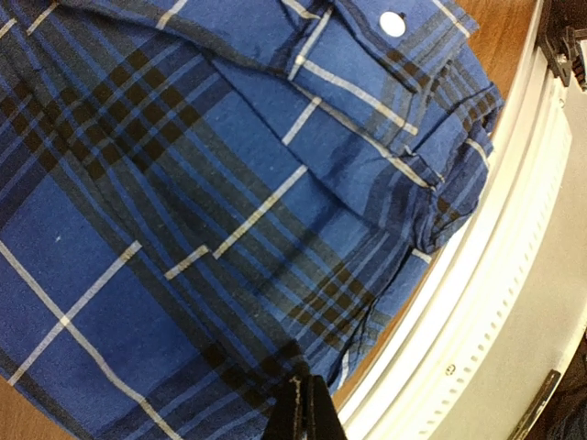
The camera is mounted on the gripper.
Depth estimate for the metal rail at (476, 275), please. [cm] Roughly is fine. 19 cm.
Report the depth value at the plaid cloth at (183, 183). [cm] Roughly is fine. 11 cm.
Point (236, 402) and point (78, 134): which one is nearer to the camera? Point (78, 134).
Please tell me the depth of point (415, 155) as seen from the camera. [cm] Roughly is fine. 13 cm.
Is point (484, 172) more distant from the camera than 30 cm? No.
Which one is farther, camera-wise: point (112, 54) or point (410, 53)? Point (410, 53).
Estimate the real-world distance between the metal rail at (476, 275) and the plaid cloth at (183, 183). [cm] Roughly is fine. 19 cm.
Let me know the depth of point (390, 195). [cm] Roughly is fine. 13 cm.
